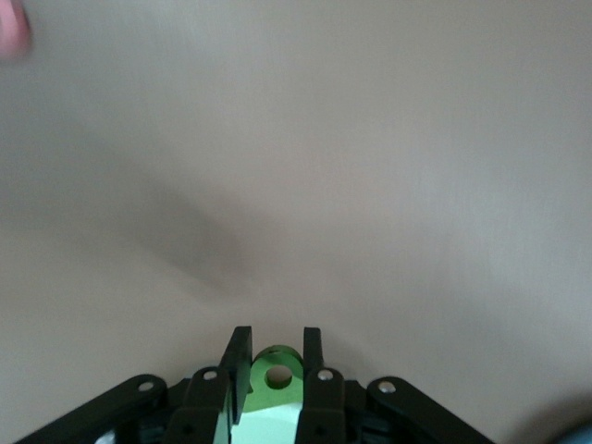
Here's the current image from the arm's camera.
**Question:** How far away does the point at (46, 30) sit from the point where this was shot?
**Answer:** 0.198 m

**Question:** Checking: how far is the point at (522, 329) from my camera right now?
**Answer:** 0.246 m

**Question:** Please estimate how far the point at (449, 239) lies from the point at (461, 189).
**Answer:** 0.033 m

